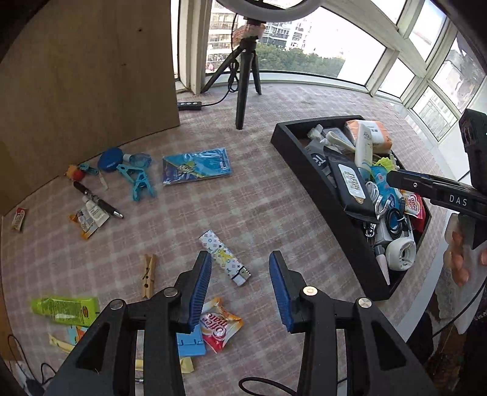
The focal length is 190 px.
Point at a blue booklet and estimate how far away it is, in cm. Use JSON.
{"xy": [196, 166], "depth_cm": 28.9}
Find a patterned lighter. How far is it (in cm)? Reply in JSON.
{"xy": [225, 257], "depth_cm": 23.0}
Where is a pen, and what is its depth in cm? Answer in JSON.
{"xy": [97, 199], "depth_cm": 23.0}
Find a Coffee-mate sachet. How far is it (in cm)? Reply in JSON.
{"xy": [220, 326], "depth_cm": 19.3}
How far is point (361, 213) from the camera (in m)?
0.24
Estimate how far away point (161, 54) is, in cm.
20.7
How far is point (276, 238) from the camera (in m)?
0.26
